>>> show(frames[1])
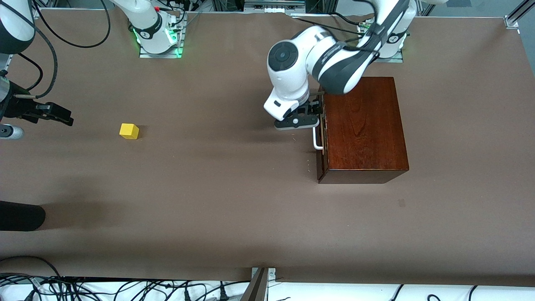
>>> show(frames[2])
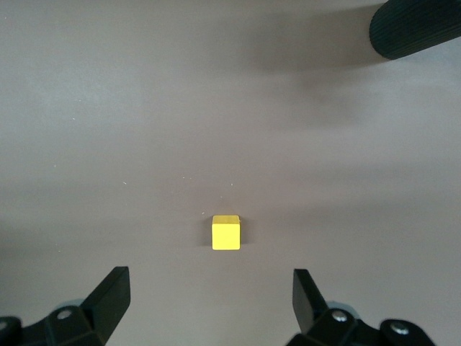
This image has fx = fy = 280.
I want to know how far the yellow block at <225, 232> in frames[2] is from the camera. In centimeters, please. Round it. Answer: 49
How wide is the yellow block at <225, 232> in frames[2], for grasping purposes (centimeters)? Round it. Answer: 5
